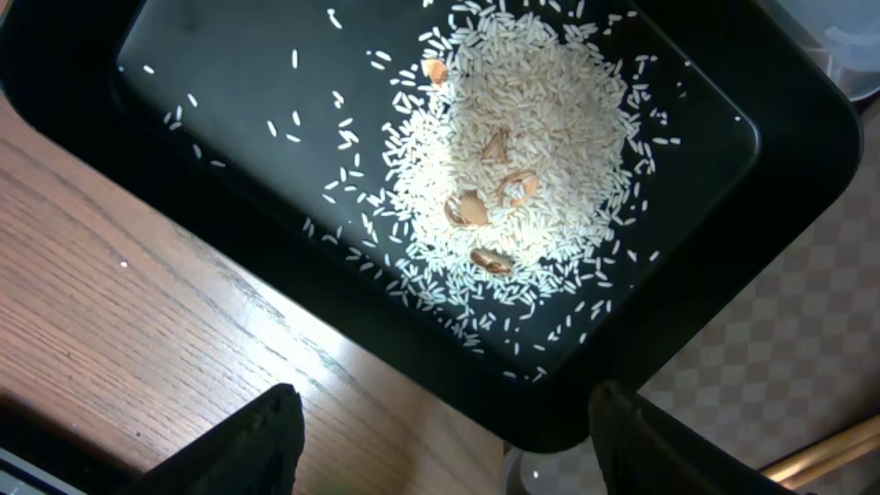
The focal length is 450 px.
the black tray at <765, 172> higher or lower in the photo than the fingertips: higher
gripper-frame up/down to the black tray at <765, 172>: 0.6 inches up
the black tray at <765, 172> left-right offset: 5.7 inches to the right
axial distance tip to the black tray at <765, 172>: 4.8 inches
